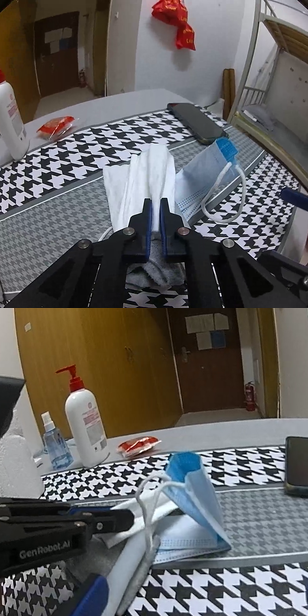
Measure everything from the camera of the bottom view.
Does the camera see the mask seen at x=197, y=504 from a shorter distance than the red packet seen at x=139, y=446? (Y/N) Y
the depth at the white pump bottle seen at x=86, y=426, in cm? 42.7 centimetres
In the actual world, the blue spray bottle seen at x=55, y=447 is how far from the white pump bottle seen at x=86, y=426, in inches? 4.7 inches
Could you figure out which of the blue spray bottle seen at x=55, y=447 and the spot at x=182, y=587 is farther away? The blue spray bottle seen at x=55, y=447
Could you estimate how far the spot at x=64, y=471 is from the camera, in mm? 487 millimetres
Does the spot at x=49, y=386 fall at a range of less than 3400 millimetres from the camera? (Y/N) Y
